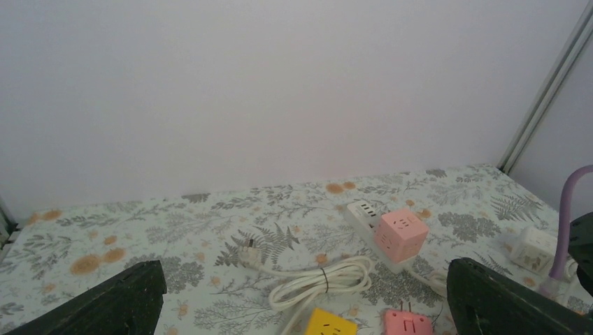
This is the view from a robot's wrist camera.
Should a rope on the pink adapter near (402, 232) be pulled leftwards to centre it in the frame?
Answer: Yes.
If you read the photo like a line of Hebrew text, does the pink adapter come before or after the middle?
Answer: Before.
